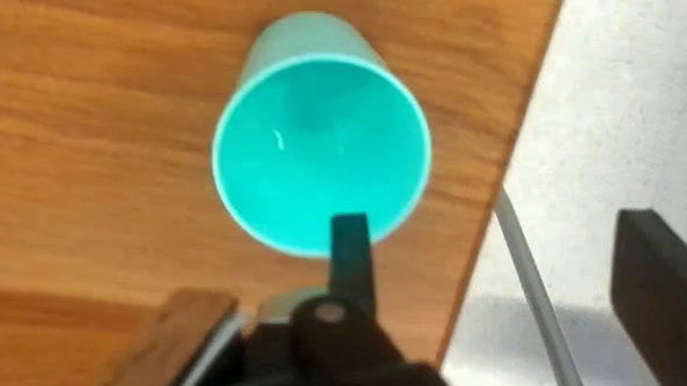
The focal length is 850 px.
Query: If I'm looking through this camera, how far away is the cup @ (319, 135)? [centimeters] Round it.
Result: about 26 cm
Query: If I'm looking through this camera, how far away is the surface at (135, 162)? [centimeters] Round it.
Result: about 26 cm
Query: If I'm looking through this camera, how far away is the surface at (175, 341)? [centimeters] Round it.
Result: about 11 cm
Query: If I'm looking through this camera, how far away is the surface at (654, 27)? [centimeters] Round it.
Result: about 109 cm
